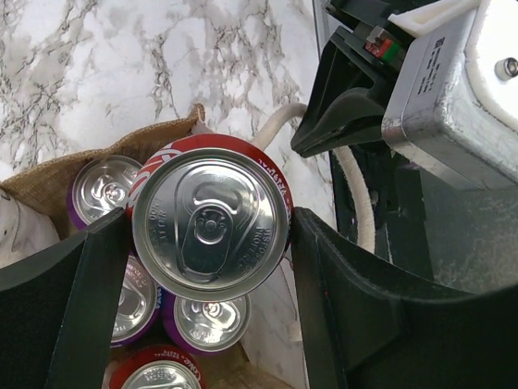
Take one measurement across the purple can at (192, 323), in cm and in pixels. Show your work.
Real size ≈ 5.7 cm
Edge pixels: (163, 322), (247, 325)
Size in the image = √((247 − 163)² + (325 − 322)²) = 84 px
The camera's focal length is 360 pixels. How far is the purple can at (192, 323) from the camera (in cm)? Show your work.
Distance = focal length × real size ÷ size in the image = 360 × 5.7 ÷ 84 = 24.4 cm
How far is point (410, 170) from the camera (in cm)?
46.7
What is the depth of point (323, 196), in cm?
42.4
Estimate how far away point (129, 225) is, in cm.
14.0
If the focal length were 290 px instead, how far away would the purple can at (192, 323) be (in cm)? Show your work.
Distance = focal length × real size ÷ size in the image = 290 × 5.7 ÷ 84 = 19.7 cm
